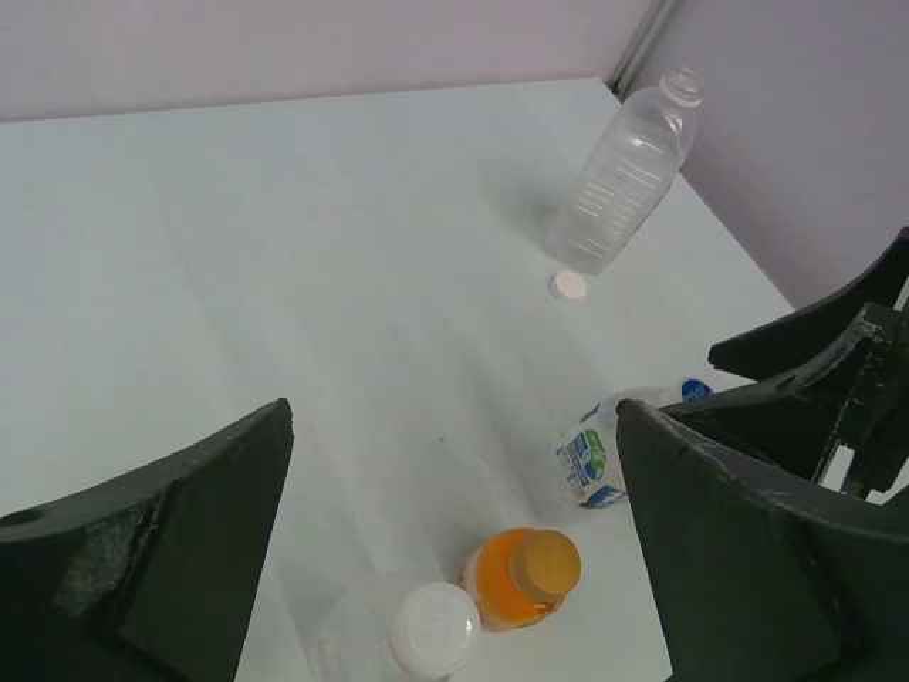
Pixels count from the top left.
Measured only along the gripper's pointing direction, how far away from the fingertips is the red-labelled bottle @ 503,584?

2.6 cm

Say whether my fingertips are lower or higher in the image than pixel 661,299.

Lower

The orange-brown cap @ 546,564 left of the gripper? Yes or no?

No

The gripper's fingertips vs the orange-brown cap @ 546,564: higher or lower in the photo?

Higher

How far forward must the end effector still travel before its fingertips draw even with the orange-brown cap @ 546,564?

3.1 cm

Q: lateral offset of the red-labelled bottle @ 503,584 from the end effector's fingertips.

Right 3.0 cm

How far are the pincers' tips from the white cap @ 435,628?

10.8 cm

